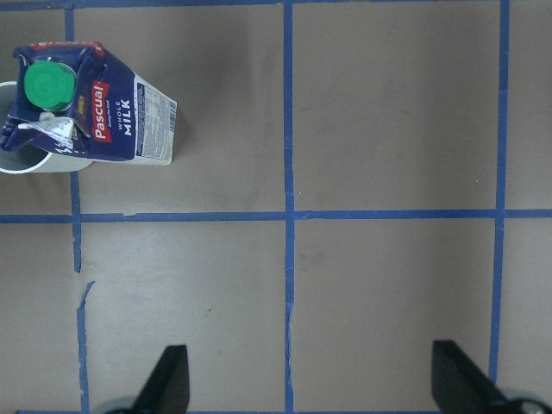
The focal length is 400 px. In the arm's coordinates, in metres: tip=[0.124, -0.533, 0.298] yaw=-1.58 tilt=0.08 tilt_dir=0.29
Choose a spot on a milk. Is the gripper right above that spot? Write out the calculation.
Milk: pixel (95, 116)
Where the gripper would land: (295, 253)
Error right in the image ≈ -0.142 m
Error up in the image ≈ 0.123 m
Image right, in the arm's axes = (cos(yaw), sin(yaw)) = (cos(-1.58), sin(-1.58)) = (-0.009, -1.000)
Image up, in the arm's axes = (-sin(yaw), cos(yaw)) = (1.000, -0.009)
Move = error right × image right + error up × image up = -0.142 × (-0.009, -1.000) + 0.123 × (1.000, -0.009) = (0.124, 0.141) m
Goal = tip + move = (0.124, -0.533) + (0.124, 0.141) = (0.248, -0.392) m
Distance to move = √(0.124² + 0.141²) = 0.188 m
Lined up (within 0.02 m)? 0.188 ≥ 0.02, so no
